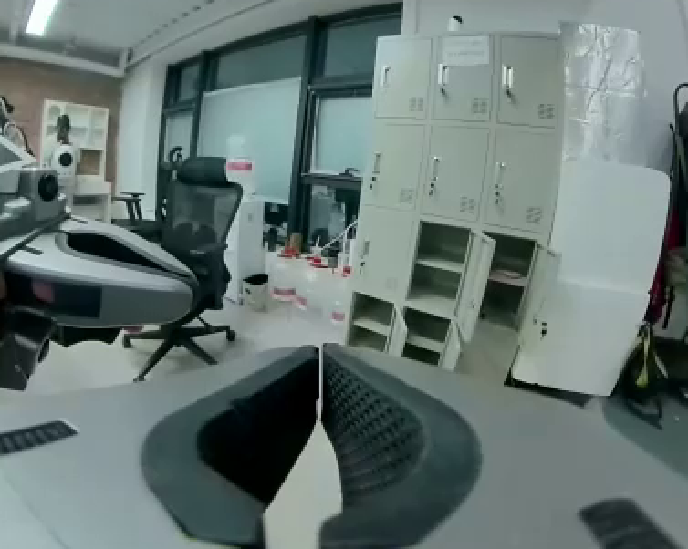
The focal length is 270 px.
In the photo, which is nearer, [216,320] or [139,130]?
[216,320]

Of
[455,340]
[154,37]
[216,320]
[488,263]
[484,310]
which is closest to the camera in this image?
[488,263]

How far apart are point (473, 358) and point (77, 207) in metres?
5.336

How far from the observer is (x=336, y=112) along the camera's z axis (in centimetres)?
218.6

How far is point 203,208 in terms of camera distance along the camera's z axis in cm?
151.9

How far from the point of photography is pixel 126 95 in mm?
3172

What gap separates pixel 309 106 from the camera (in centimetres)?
221.0

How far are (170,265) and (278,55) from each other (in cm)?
319.0

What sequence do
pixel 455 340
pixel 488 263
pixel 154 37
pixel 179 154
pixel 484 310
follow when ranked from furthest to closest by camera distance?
pixel 154 37, pixel 179 154, pixel 484 310, pixel 455 340, pixel 488 263

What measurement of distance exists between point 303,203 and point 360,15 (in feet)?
6.192

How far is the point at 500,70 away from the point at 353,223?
1.671 meters

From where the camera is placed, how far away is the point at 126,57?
2860mm

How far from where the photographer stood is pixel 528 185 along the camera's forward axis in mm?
1085

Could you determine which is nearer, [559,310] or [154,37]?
[559,310]

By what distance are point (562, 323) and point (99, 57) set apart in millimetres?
6391

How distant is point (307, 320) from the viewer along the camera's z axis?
2090mm

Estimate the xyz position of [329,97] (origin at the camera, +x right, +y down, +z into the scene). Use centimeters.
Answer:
(-11.1, -160.0, 216.8)

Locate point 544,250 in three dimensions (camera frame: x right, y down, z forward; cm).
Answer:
(85.0, -6.3, 105.3)

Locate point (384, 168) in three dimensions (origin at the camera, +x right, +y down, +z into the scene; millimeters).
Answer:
(217, -540, 1354)

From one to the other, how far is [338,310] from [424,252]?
714 millimetres

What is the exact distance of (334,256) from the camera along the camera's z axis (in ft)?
7.524

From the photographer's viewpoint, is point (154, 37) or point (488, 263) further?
point (154, 37)

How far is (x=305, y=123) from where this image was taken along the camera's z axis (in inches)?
88.99
